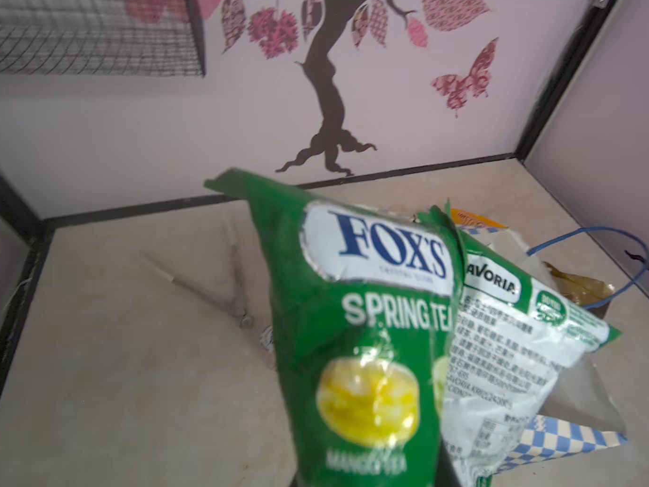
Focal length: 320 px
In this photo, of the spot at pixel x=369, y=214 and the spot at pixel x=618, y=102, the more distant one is the spot at pixel x=618, y=102.
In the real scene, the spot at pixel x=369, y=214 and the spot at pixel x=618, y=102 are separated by 91 centimeters, point to point.
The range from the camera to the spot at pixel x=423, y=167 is 84 centimeters.
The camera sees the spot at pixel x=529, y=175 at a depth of 81 centimeters.
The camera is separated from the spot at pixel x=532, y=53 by 68 centimeters.
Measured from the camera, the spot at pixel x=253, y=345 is 54 centimeters away.
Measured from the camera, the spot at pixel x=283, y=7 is 52 centimeters away.
